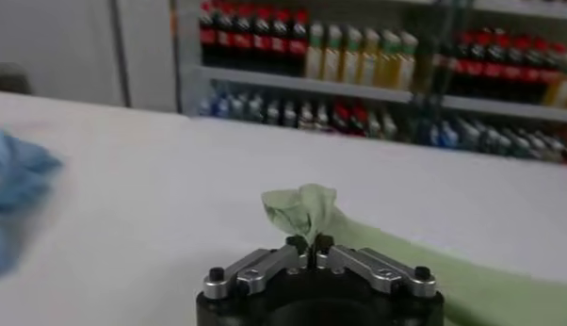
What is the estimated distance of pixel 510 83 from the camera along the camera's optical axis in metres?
1.19

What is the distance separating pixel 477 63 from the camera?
1162 millimetres

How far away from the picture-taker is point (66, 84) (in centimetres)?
199.8

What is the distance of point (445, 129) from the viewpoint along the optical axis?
133.7 centimetres

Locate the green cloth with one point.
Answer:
(304, 211)

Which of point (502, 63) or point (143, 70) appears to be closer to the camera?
point (502, 63)

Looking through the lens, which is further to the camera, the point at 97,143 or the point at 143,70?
the point at 143,70

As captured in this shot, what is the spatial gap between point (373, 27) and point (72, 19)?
168.8 cm

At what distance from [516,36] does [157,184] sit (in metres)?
1.55

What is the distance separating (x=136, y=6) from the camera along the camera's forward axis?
1.74 meters

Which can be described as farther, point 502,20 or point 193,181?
point 502,20

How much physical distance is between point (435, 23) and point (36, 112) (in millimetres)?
1183

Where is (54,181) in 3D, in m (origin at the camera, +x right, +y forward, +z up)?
(-0.288, 0.393, -0.023)

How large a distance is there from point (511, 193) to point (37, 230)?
0.62 metres

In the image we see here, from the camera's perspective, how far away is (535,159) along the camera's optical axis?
1274 mm

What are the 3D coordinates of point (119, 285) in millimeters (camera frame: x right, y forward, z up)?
(-143, 271, -107)

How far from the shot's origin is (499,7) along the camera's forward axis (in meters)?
1.06

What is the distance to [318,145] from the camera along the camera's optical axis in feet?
1.80
